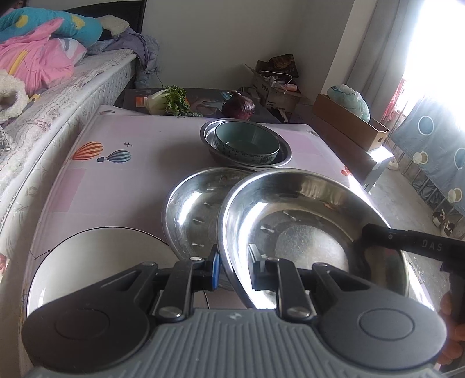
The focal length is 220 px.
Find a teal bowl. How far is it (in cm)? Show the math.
Pixel: (244, 141)
Edge pixels: (215, 131), (277, 152)
Apparent size = √((277 - 215)² + (152 - 131)²) = 65 px
True size ≈ 11.3 cm
Distance = focal length · true size / apparent size = 220 · 11.3 / 65 = 38.2 cm
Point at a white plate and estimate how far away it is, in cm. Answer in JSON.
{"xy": [92, 255], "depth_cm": 19.1}
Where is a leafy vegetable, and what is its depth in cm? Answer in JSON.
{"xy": [170, 100], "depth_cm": 52.1}
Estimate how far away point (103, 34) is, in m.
0.930
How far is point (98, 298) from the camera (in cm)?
5.9
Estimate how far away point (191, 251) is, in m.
0.234
